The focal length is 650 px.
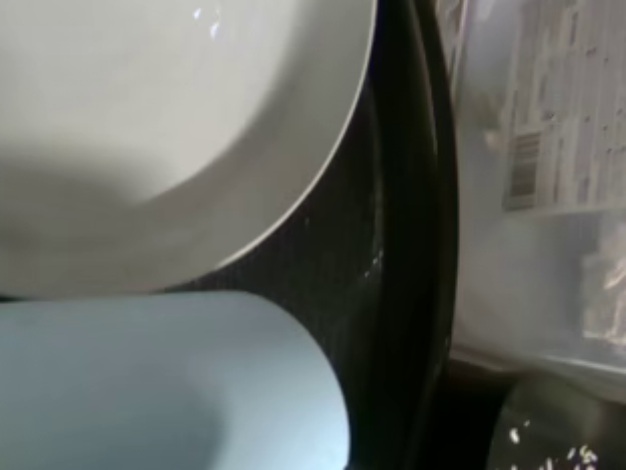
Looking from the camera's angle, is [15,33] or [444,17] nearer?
[15,33]

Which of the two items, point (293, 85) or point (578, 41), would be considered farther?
point (578, 41)

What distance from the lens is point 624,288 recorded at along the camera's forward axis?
0.20 metres

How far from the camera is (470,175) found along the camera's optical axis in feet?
0.79

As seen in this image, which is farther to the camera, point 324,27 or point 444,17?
point 444,17

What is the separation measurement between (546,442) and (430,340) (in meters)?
0.12

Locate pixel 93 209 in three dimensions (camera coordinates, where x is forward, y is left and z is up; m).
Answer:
(0.157, 0.055, 0.006)

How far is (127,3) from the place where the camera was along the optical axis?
166 millimetres

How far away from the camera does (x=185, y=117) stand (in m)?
0.18

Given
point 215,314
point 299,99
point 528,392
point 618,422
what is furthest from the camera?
point 618,422

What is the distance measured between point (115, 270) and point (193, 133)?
50mm

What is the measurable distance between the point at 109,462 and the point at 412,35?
0.18m

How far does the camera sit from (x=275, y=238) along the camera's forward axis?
0.666ft

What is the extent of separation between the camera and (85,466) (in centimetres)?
8.3

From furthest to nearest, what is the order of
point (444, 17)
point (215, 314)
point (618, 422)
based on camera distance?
1. point (618, 422)
2. point (444, 17)
3. point (215, 314)

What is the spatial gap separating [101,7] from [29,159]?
0.04m

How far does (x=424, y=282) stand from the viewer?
0.759 feet

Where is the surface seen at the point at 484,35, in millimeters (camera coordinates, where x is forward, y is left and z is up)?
(259, -61, 73)

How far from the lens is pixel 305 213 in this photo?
0.696 feet

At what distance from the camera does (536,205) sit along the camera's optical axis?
0.726ft

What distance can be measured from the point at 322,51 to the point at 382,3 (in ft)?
0.12

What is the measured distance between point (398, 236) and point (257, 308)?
10.1 centimetres

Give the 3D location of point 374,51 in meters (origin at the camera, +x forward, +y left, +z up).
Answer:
(0.229, -0.019, 0.061)
